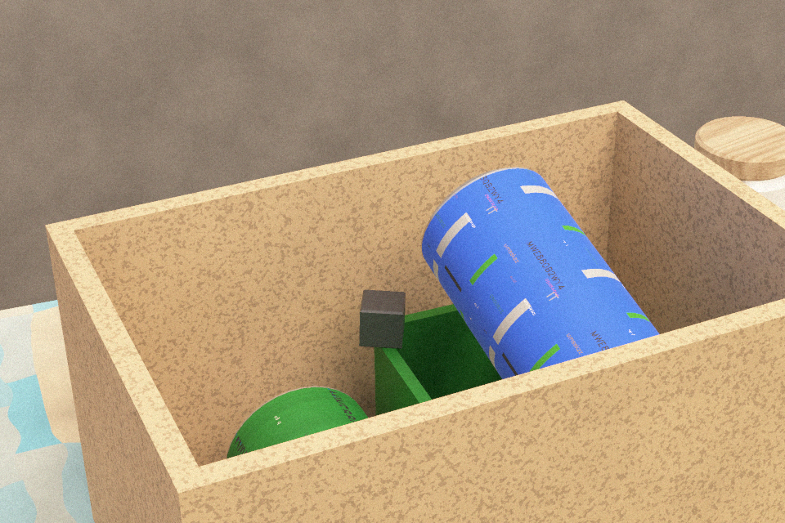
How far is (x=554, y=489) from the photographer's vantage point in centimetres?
53.9

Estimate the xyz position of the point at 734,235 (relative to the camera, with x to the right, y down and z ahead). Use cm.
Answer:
(15.7, -1.2, 64.2)

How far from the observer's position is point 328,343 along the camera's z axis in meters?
0.704

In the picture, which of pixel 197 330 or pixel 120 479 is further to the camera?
pixel 197 330

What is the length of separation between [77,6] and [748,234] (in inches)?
25.58

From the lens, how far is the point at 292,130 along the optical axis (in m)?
1.216

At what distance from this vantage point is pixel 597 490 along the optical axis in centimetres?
55.0

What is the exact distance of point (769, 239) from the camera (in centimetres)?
61.8

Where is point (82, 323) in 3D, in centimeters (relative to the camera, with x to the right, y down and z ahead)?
(-12.8, 2.6, 57.9)

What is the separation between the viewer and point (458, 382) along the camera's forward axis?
2.363ft

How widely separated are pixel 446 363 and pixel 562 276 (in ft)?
0.462

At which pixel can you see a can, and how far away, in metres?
[527, 274], 0.588 metres

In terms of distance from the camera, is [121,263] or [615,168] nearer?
[121,263]

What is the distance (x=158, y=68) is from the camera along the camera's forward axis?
114.7 centimetres

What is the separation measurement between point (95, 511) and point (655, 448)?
29.1 cm

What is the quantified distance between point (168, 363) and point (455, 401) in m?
0.210

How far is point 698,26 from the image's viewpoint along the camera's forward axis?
1302 mm

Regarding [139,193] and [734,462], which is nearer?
[734,462]
